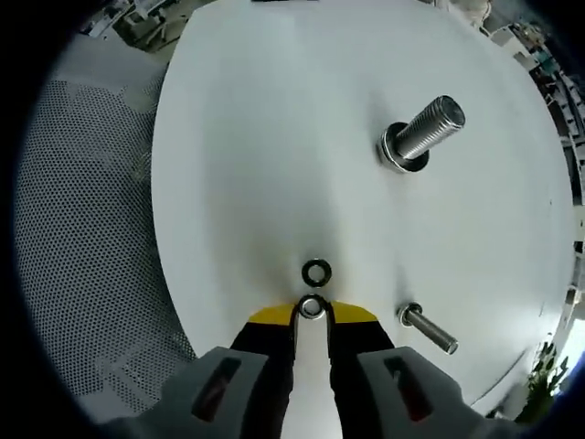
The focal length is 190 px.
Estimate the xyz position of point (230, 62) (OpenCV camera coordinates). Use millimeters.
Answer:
(-71, -151, 130)

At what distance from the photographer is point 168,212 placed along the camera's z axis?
0.409 feet

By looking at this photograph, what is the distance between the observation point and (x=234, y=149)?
0.126 meters

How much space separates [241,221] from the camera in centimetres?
12.4

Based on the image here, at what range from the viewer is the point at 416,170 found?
110 mm

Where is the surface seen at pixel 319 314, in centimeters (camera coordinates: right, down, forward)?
(1.0, 6.4, 11.9)

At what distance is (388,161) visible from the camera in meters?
0.117

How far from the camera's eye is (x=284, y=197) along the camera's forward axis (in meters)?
0.125

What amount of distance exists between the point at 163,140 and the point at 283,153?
114 mm

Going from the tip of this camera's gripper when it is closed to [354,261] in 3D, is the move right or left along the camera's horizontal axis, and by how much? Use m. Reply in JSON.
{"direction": "right", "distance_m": 0.022}

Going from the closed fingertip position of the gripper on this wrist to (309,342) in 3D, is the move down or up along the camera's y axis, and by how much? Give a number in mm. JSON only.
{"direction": "down", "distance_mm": 35}

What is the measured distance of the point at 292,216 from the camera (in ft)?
0.409

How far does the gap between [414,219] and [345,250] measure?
0.188ft

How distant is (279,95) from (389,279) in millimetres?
161

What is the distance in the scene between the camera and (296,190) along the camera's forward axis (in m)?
0.125

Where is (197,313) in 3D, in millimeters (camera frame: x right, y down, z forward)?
(-83, 74, 121)

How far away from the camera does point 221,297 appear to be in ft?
0.401

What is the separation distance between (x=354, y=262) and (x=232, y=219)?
86 millimetres

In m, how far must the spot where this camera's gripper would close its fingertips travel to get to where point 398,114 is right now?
0.156

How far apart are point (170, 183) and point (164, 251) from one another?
0.181 feet

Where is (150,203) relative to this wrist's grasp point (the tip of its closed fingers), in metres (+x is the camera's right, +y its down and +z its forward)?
(-0.148, -0.069, 0.003)

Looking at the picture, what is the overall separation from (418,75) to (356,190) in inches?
6.02
